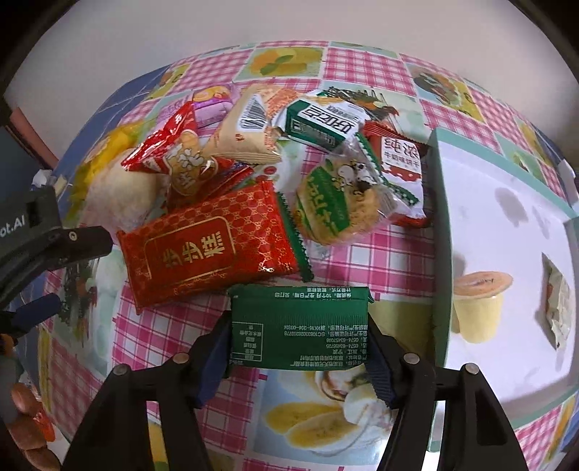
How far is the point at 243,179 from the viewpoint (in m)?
0.163

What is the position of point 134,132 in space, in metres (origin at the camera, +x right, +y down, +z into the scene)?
(-0.185, -0.142, 0.179)

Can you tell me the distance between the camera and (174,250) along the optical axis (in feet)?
0.388

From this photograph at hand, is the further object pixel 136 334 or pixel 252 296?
pixel 136 334

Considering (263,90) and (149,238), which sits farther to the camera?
(263,90)

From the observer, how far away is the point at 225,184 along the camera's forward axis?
0.154m

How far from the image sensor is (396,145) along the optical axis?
0.446 ft

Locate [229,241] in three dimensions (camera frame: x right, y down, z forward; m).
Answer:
(-0.037, -0.008, 0.127)

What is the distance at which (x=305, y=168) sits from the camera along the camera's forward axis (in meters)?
0.163

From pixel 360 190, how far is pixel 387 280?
6.0cm

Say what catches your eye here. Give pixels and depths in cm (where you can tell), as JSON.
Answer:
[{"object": "white box", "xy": [489, 188]}, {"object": "checked tablecloth", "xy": [362, 254], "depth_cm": 13.7}, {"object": "pudding cup", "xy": [478, 308], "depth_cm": 8.5}, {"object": "green packet", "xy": [299, 328], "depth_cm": 9.5}, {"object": "round green-labelled cookie pack", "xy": [326, 203], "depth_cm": 11.8}]

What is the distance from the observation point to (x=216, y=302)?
133 mm

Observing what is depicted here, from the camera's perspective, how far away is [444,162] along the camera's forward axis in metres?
0.156

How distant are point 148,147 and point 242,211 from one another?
8.9 cm

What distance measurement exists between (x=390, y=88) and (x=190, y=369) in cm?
32.5

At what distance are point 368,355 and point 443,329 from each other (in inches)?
1.84

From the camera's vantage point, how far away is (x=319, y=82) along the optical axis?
0.682 ft

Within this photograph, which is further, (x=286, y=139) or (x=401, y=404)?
(x=286, y=139)
